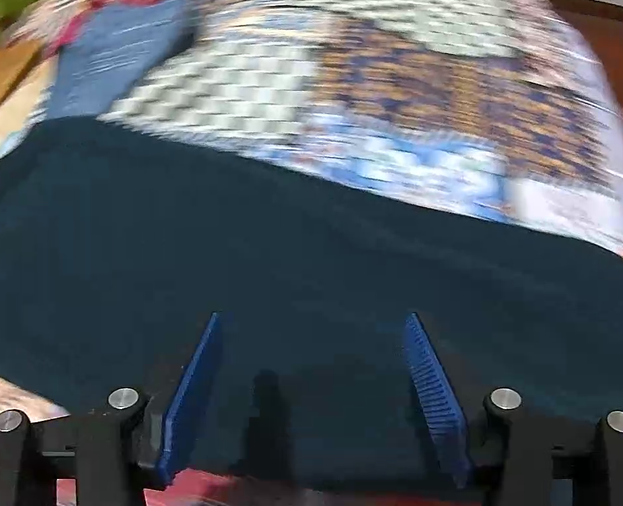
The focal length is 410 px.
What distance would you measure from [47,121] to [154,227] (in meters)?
0.23

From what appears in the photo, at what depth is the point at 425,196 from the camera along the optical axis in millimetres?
319

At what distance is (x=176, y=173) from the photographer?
25.6 cm

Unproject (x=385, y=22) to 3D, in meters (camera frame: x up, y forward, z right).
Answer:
(0.249, 0.387, 0.081)

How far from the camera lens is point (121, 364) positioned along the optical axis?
18.6 cm

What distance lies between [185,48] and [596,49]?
151.8cm

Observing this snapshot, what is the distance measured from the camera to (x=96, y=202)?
24.5 cm

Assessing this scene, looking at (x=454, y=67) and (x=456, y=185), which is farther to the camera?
(x=454, y=67)

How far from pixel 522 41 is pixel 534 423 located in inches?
17.54

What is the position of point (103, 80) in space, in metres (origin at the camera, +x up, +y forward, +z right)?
(0.213, 0.432, -0.263)

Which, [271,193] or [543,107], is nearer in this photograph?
[271,193]

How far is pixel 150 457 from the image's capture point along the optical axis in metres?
0.07

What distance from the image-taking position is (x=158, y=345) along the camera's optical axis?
7.52 inches

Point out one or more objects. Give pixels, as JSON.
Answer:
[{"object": "pants", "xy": [309, 259]}]

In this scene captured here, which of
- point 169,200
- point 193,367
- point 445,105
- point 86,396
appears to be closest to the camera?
point 193,367

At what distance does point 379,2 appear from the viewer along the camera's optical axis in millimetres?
410

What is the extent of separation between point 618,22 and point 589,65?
5.040 ft

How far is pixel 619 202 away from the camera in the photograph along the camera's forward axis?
29.8 cm
